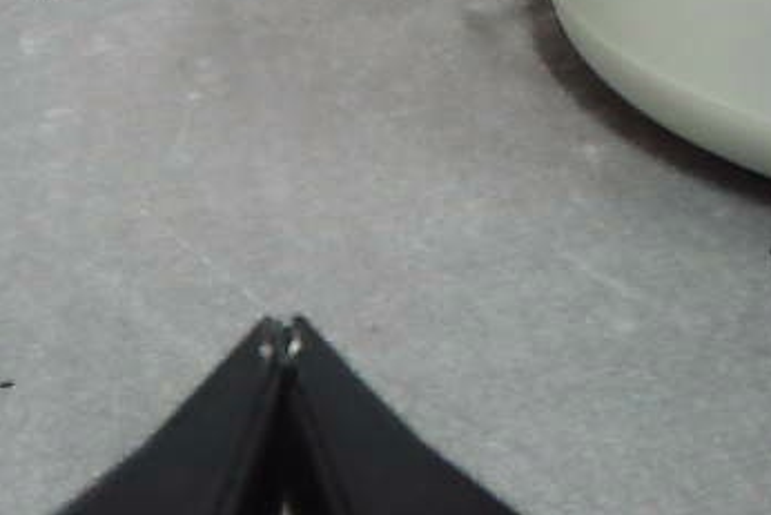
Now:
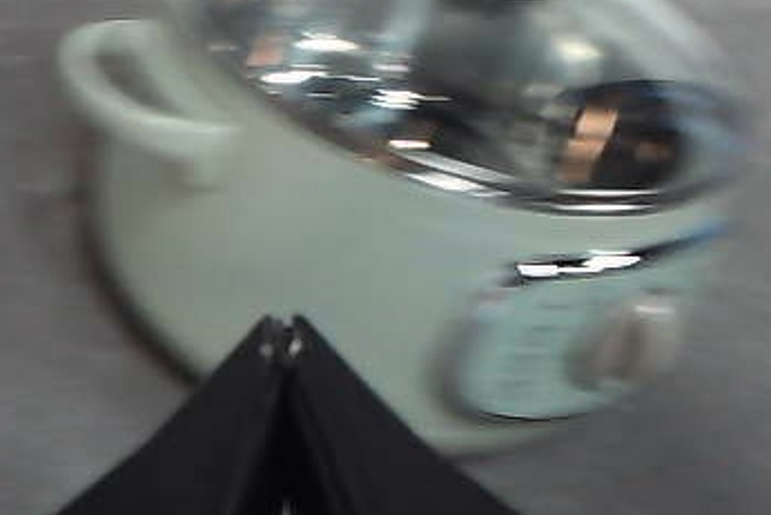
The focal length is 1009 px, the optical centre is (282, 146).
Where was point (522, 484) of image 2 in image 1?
out of view
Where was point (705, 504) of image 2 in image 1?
out of view
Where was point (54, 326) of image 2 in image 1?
[516, 127]
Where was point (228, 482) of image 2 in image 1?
on the gripper
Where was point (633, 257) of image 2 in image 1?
out of view
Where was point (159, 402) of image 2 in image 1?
[657, 193]
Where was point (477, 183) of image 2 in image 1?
out of view
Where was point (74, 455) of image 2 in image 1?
[563, 245]
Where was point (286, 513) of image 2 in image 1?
on the gripper
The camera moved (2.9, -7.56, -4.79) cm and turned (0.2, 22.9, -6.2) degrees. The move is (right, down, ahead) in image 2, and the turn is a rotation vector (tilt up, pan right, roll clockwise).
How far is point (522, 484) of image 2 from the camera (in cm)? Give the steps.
Same point in image 1: out of view, so can't triangulate
Depth by eye ≈ 39.3 cm
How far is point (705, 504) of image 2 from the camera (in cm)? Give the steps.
Same point in image 1: out of view, so can't triangulate
Depth by eye ≈ 40.8 cm
